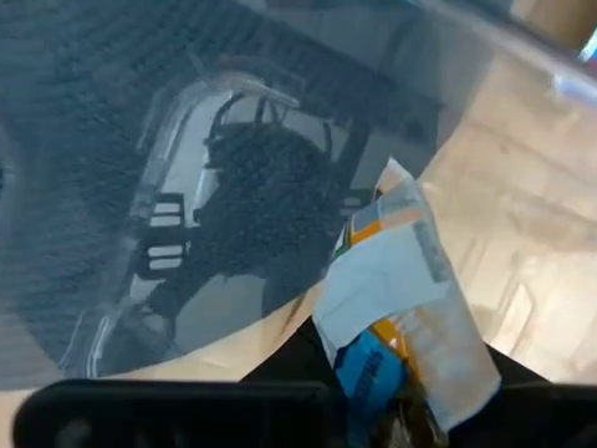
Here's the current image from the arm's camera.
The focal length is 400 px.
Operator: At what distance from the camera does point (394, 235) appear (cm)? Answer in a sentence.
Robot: It's about 7.5 cm away.
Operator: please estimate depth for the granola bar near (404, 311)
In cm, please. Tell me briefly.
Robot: Around 6.3 cm.
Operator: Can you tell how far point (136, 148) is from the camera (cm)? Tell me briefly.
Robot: Somewhere near 14.1 cm.
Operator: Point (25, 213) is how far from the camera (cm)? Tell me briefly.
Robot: Around 14.1 cm.
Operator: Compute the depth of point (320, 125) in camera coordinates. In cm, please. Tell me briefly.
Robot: Roughly 14.9 cm from the viewpoint.
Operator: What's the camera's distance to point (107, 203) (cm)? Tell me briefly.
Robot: Somewhere near 14.3 cm.
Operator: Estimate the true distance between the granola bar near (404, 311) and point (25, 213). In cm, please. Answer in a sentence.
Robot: It comes to 13.6 cm.
